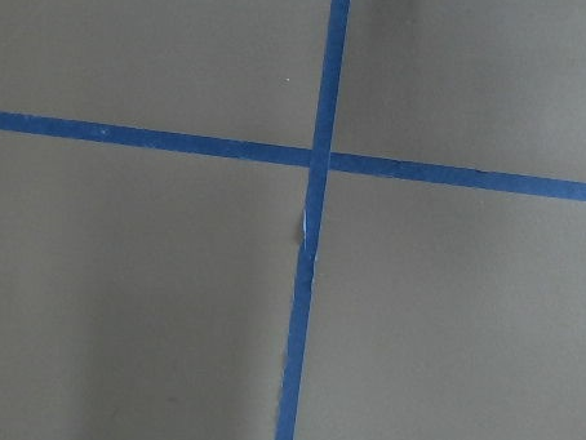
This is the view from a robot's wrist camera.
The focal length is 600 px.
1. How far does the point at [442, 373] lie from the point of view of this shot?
roughly 32.0 centimeters
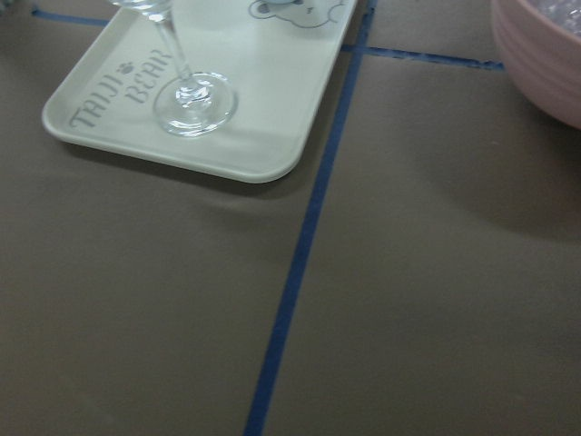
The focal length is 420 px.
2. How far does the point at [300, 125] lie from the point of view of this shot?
roughly 33.5 centimeters
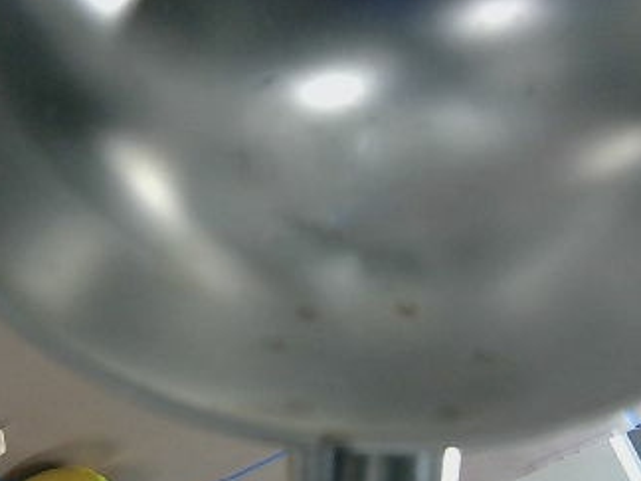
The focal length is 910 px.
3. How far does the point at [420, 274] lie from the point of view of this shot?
roughly 11.3 centimeters
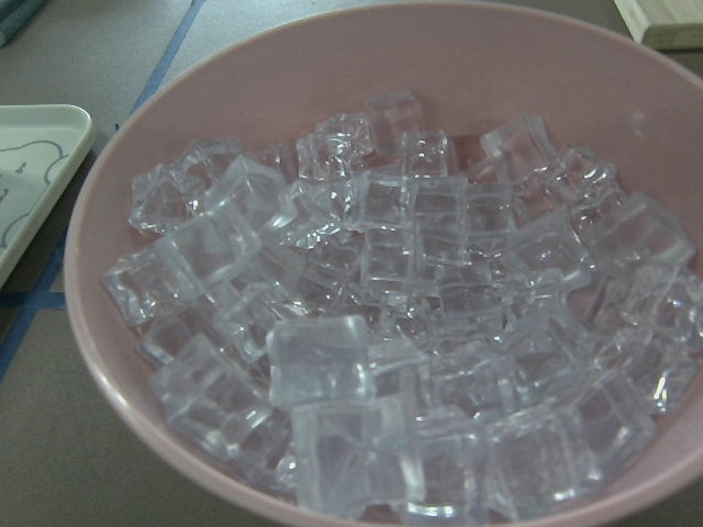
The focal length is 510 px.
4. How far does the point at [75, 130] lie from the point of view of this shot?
roughly 34.0 centimeters
